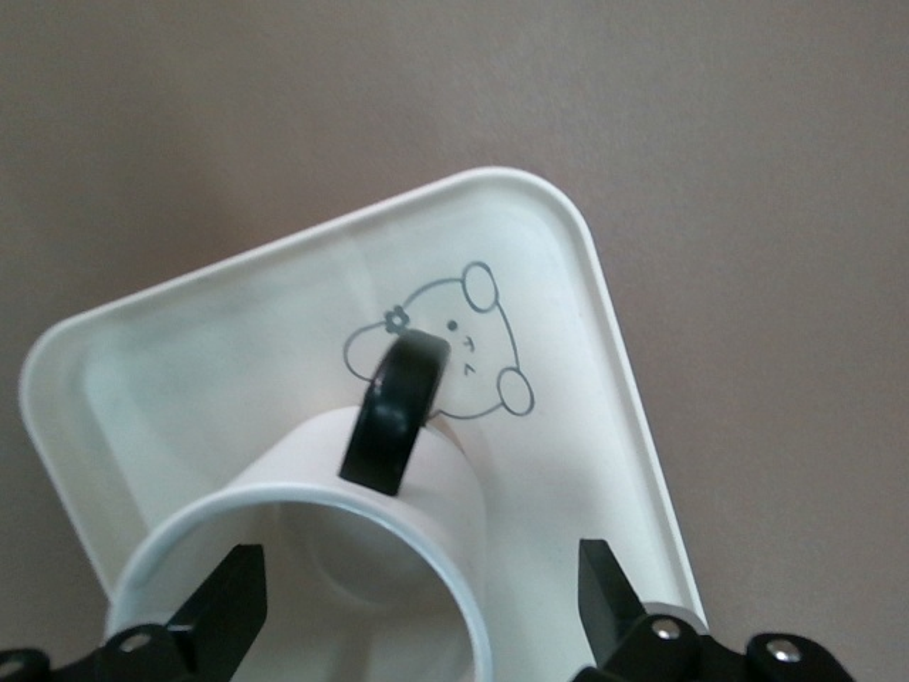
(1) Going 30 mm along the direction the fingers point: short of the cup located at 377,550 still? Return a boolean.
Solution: true
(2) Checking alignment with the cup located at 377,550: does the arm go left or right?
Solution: left
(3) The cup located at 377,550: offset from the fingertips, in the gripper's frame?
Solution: left: 23 mm, down: 25 mm, forward: 56 mm
